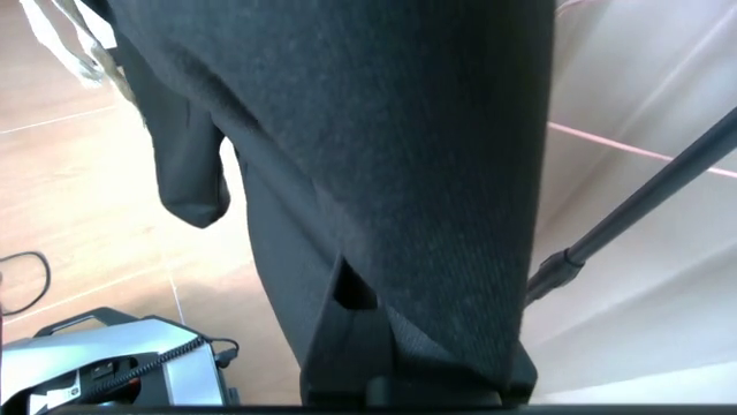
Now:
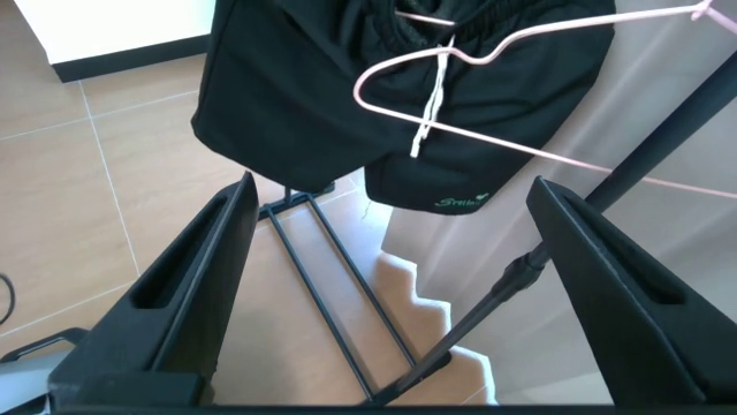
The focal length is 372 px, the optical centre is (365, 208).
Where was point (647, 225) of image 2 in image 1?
[698, 224]
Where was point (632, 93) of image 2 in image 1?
[689, 79]
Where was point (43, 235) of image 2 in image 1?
[76, 217]
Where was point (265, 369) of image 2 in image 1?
[285, 357]
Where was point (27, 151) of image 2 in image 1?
[63, 136]
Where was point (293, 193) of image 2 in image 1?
hidden
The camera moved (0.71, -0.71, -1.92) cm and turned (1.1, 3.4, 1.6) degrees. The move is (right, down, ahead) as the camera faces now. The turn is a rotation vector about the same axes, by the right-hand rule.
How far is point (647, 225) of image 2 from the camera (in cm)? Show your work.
Same point in image 1: (698, 224)
Lens distortion: too large to triangulate
Depth by eye ≈ 57.8 cm
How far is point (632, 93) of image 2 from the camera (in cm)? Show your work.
Same point in image 1: (689, 79)
Lens distortion: too large to triangulate
Depth by eye ≈ 52.1 cm
